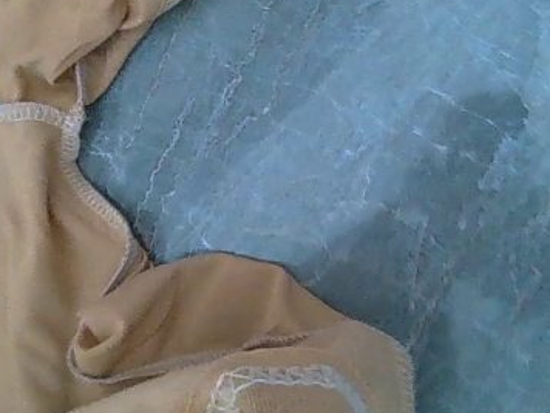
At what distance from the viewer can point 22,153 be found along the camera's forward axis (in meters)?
0.272

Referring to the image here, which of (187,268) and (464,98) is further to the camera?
(187,268)

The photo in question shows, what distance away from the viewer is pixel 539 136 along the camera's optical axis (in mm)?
205

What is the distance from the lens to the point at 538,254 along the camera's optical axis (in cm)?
20.9

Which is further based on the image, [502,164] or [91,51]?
[91,51]

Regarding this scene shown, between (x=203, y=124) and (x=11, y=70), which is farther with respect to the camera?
(x=11, y=70)

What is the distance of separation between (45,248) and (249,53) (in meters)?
0.129

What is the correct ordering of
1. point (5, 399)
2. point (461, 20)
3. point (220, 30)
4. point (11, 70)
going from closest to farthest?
point (461, 20) → point (220, 30) → point (11, 70) → point (5, 399)

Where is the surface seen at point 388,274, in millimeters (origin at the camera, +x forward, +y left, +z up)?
(227, -43, -26)

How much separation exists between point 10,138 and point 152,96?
0.076 m

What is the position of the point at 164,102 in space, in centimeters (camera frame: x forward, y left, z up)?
(24.8, 4.5, 4.2)

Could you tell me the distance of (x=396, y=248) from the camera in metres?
0.225

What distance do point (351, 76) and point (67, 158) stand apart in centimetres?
13.0

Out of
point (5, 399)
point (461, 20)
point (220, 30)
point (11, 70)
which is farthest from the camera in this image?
point (5, 399)

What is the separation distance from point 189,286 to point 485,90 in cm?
13.8

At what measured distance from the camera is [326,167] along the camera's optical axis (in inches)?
9.04

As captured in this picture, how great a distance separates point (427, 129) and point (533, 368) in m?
0.093

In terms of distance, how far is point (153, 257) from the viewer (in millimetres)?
259

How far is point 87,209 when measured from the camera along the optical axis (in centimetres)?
26.4

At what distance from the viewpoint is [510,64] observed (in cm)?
20.5

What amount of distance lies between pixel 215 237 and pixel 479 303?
0.105 metres

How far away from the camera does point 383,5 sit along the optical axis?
0.216m

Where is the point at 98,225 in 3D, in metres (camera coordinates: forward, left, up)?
(0.265, 0.078, -0.008)
